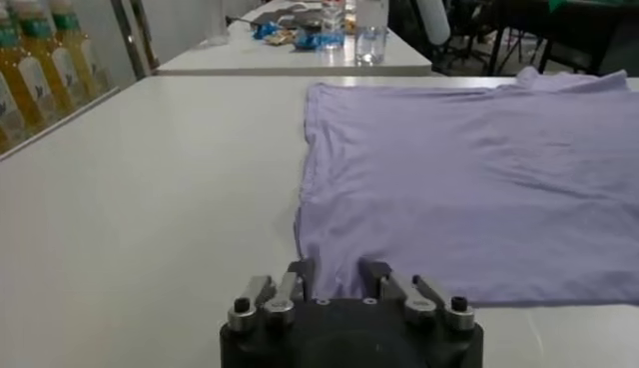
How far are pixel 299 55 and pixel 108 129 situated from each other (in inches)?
18.46

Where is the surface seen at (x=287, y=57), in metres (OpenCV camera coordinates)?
(-0.082, -0.298, 0.752)

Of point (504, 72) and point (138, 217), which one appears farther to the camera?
point (504, 72)

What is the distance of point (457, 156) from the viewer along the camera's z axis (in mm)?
359

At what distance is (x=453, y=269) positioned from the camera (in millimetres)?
261

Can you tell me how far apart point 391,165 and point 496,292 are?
0.503 feet

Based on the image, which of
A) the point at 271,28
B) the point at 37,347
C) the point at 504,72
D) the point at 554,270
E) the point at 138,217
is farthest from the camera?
the point at 504,72

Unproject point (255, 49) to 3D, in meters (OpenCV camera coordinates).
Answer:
(-0.173, -0.350, 0.831)

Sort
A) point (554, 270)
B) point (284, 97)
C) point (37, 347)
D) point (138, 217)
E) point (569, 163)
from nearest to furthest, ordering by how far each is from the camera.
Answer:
point (37, 347)
point (554, 270)
point (138, 217)
point (569, 163)
point (284, 97)

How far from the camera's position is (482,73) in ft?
10.664

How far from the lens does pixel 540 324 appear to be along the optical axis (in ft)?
0.643

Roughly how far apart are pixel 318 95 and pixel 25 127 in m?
0.496

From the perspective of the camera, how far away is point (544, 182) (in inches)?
12.39

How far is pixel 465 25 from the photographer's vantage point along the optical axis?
3.337 metres

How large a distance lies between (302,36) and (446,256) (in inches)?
29.81

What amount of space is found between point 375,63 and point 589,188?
1.594 feet

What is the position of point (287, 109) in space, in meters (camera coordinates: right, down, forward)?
(-0.053, -0.114, 0.482)

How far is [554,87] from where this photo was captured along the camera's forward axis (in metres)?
0.536

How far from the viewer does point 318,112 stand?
44.4 centimetres

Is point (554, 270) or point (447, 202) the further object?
point (447, 202)

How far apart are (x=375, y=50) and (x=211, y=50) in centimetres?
43.3

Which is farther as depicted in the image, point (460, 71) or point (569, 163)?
point (460, 71)

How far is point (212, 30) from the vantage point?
2.971 ft
